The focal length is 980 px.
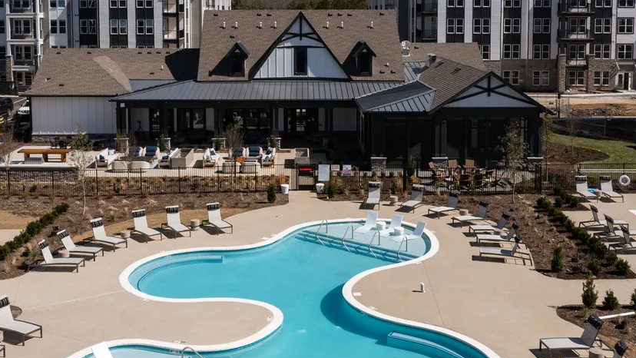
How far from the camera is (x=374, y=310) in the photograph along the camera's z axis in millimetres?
25891

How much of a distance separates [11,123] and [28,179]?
751 inches

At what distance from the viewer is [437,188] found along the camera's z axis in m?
41.0

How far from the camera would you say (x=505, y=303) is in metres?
26.5

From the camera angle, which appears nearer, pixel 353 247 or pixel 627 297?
pixel 627 297

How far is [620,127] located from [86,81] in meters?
33.5

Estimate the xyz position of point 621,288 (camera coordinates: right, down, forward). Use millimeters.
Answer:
(8537, 3078, 27830)

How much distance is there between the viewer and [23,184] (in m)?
40.9

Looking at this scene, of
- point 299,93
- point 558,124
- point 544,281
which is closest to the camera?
point 544,281

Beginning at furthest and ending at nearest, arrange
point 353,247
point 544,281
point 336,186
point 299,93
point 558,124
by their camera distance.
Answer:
point 558,124 → point 299,93 → point 336,186 → point 353,247 → point 544,281

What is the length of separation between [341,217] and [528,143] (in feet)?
44.6

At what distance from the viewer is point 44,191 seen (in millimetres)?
40461

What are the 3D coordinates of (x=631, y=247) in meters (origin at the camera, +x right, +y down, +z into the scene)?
(10.05, 2.21, 31.82)

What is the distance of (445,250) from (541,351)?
9325 mm

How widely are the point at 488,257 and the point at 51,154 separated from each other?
84.2 feet

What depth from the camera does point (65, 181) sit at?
41763mm

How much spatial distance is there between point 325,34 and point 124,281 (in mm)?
31930

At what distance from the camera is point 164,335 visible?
23.9 m

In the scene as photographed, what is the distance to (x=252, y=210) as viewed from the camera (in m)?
38.2

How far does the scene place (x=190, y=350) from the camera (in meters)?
22.7

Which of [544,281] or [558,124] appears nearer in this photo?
[544,281]

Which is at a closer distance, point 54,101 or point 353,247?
point 353,247

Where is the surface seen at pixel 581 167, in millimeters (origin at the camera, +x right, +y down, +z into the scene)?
(12080, -544, 45531)
